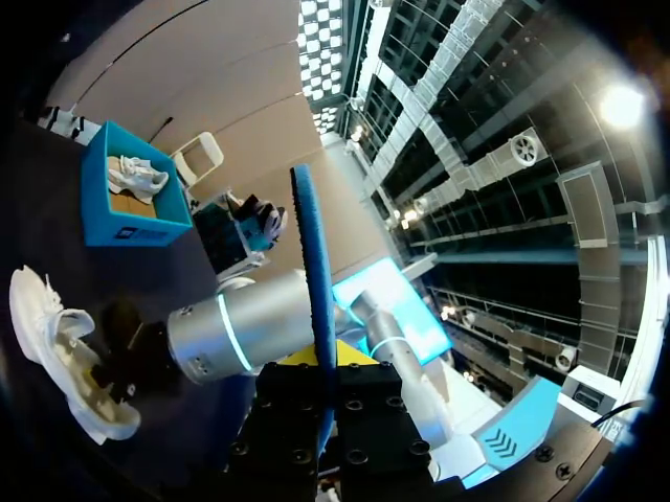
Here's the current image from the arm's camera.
Is distance camera to the spot at x=428, y=178 smaller than 9.7 m? Return a boolean.
Answer:
true
Could you work out the distance between the spot at x=432, y=106 and the spot at x=478, y=154?
Answer:
1.14 m
Taking depth into account, what's the distance between the spot at x=252, y=170 and the spot at x=207, y=377?
Answer:
2.65 m
What's the depth of the spot at x=266, y=356 in this frame?
Answer:
0.22 m
What's the range from the camera to the spot at x=382, y=121?
Answer:
4.66 m
how far the spot at x=266, y=356 from the spot at x=382, y=121
Answer:
5.76 m
Would the spot at x=478, y=154 be more than 2 m from the camera in this shot? Return a boolean.
Answer:
true
Depth-wise, which is further back, the spot at x=207, y=377 or the spot at x=432, y=106?
Answer:
the spot at x=432, y=106
